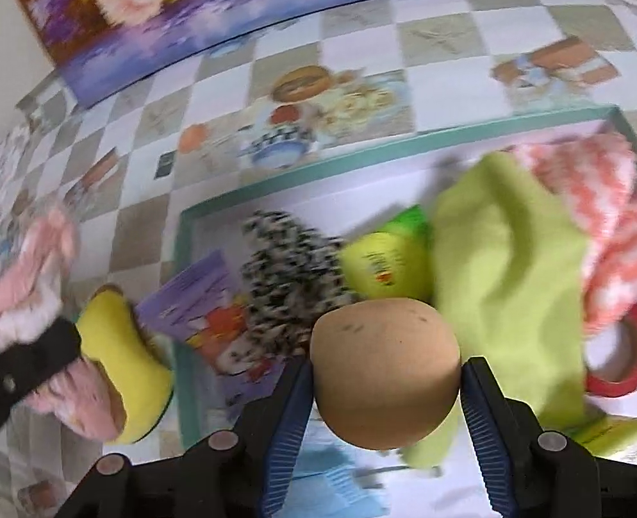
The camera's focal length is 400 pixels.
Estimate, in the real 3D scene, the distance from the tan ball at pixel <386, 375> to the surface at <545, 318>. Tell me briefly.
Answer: It comes to 0.086 m.
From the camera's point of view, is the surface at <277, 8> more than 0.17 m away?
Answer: Yes
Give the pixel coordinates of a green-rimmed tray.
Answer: <197, 221>
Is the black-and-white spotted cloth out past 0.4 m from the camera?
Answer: No
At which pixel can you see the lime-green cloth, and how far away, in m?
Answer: <511, 259>, 0.151 m
